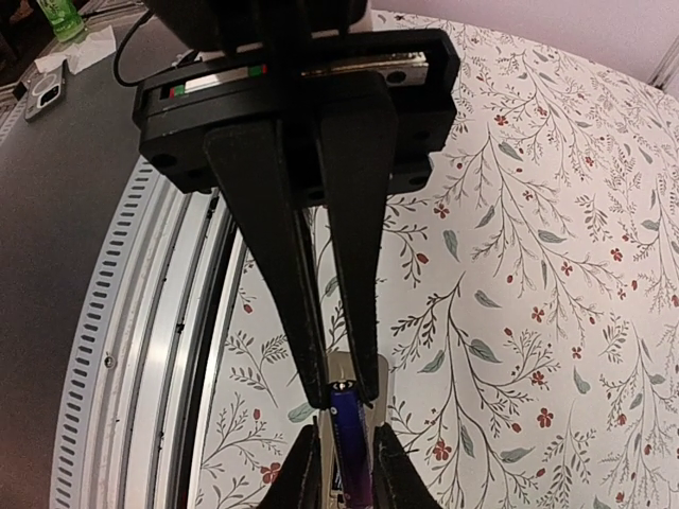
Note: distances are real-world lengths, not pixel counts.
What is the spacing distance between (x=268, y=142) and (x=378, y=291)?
0.230 m

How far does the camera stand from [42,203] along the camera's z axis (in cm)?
33.9

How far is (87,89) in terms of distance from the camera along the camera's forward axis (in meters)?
0.427

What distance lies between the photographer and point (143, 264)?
30.6cm

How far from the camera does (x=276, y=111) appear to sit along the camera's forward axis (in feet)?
0.283

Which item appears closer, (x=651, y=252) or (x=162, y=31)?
(x=651, y=252)

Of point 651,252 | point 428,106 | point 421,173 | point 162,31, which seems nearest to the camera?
point 428,106

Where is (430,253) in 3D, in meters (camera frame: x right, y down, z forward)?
(0.079, 0.002, 0.315)

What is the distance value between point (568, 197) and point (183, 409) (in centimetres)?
43.3

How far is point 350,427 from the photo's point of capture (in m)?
0.086

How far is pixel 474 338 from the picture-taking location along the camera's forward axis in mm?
283

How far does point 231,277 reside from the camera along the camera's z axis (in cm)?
30.6

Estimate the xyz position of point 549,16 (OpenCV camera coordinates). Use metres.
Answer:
(0.371, -0.420, 0.476)

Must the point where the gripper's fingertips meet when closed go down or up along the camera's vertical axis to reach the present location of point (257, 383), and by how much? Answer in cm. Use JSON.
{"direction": "down", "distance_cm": 5.2}

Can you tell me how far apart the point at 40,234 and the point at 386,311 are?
0.394m

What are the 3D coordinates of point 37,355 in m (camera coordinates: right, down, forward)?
(-0.305, 0.104, 0.264)

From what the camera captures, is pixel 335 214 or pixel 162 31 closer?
pixel 335 214

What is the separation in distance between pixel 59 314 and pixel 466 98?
520 mm

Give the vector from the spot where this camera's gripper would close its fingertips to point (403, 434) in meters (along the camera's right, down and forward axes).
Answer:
(0.047, 0.088, 0.158)

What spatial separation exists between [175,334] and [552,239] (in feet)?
1.202

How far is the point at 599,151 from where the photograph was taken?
37.8 centimetres

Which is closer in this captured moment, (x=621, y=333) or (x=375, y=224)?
(x=375, y=224)

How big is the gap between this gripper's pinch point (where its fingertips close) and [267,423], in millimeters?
189

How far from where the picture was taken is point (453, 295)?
0.299 m

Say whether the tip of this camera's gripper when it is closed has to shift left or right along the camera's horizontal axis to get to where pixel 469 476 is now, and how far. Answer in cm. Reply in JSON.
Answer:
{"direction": "right", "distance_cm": 10.0}

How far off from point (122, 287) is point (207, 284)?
3.48 inches

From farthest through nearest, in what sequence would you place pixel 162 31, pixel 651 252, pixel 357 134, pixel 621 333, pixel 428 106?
pixel 162 31 → pixel 651 252 → pixel 621 333 → pixel 428 106 → pixel 357 134
